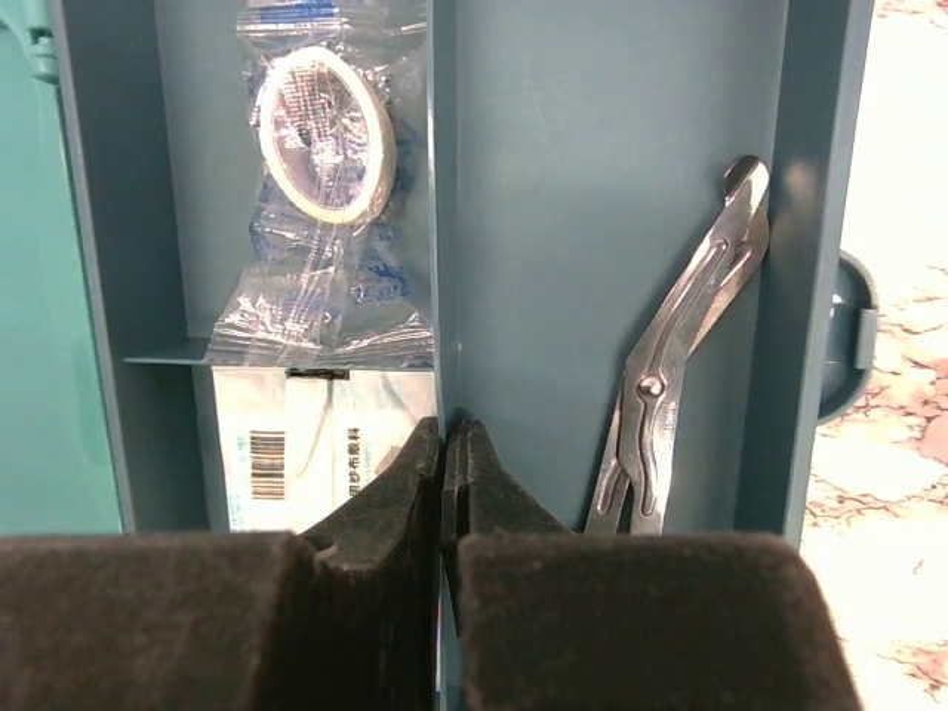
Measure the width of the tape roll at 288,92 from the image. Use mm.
~29 mm

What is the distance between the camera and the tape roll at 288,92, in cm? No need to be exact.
~13 cm

